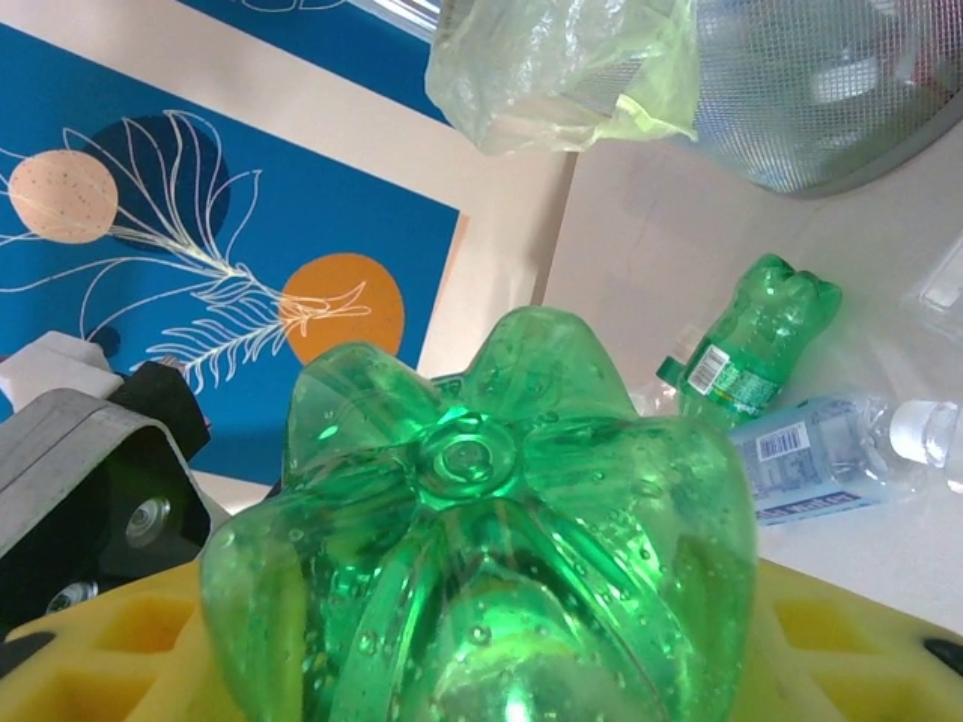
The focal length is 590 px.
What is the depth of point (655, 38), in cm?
28.6
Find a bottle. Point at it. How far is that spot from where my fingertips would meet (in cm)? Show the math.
Where the fingertips would meet: pixel (486, 572), depth: about 9.4 cm
Bottle: pixel (744, 361), depth: about 38.2 cm
Ahead = object depth - fingertip depth = 38.2 - 9.4 = 28.8 cm
Right of the fingertips: about 17.1 cm
Down from the fingertips: about -3.3 cm
Total distance = sqrt(ahead^2 + right^2 + down^2) = sqrt(28.8^2 + 17.1^2 + (-3.3)^2) = 33.7 cm
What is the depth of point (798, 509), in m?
0.334
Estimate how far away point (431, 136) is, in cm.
80.0
